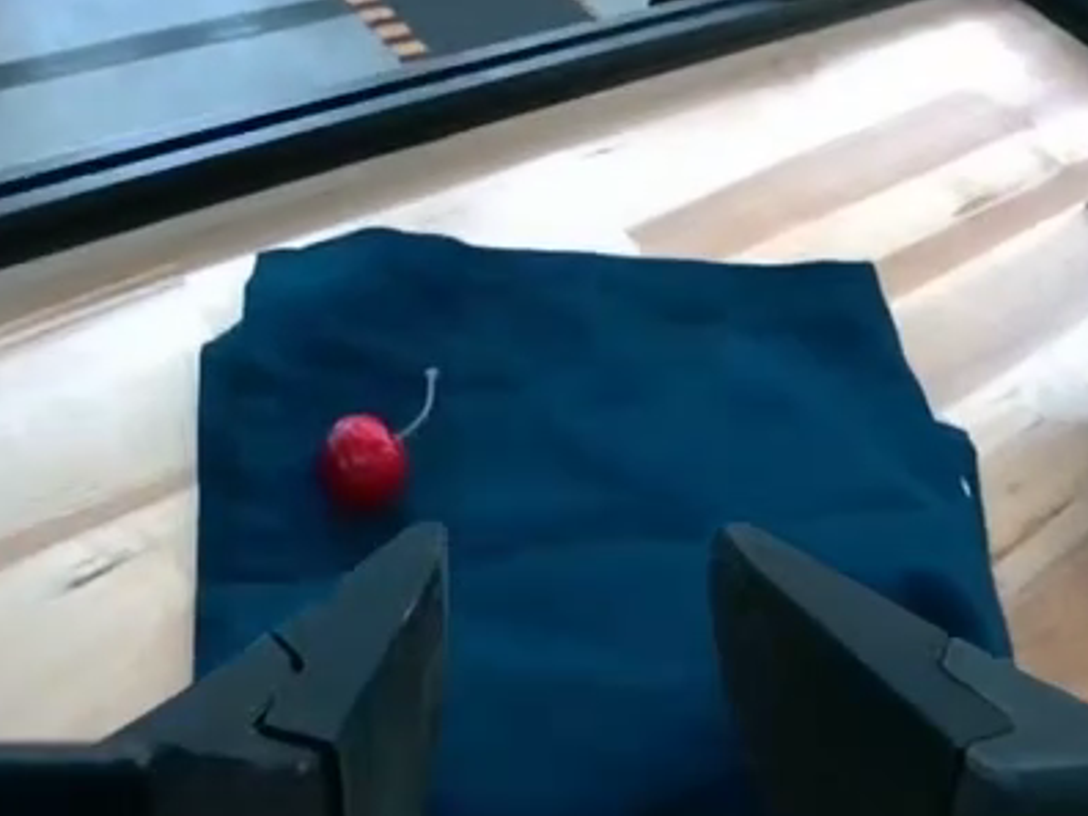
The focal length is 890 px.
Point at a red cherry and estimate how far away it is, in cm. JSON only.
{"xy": [361, 462], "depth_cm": 22.8}
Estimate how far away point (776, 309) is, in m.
0.308
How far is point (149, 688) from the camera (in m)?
0.204
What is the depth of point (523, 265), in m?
0.298
